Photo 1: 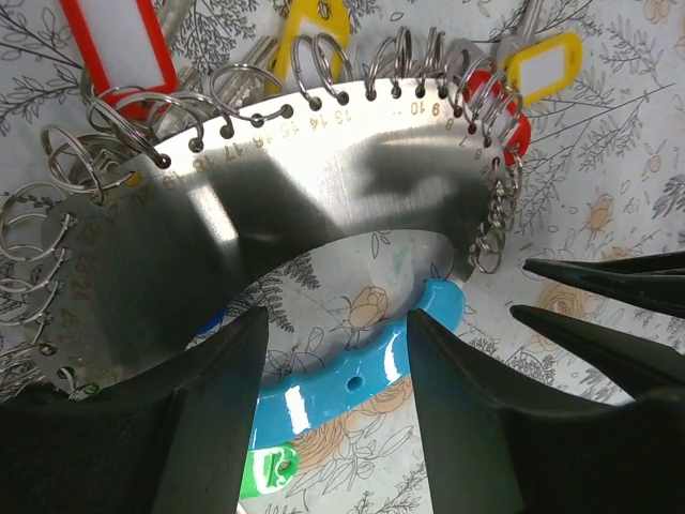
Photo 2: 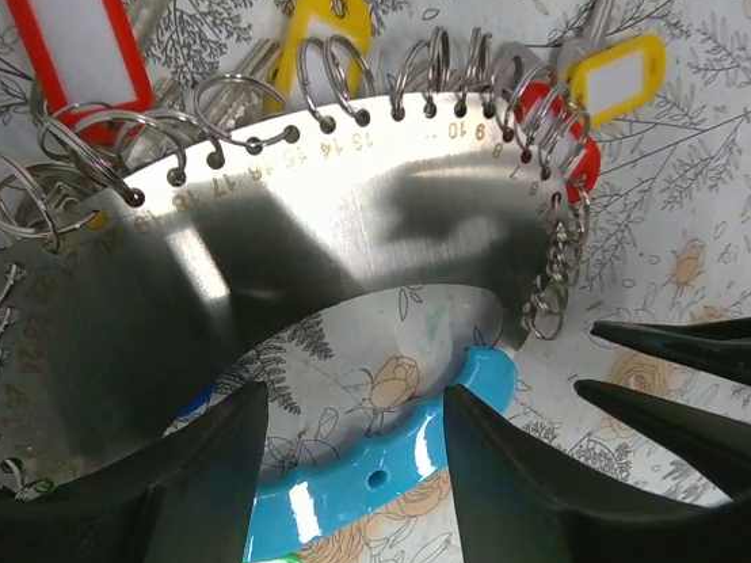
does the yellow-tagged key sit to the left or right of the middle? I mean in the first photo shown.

right

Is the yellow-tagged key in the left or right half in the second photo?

right

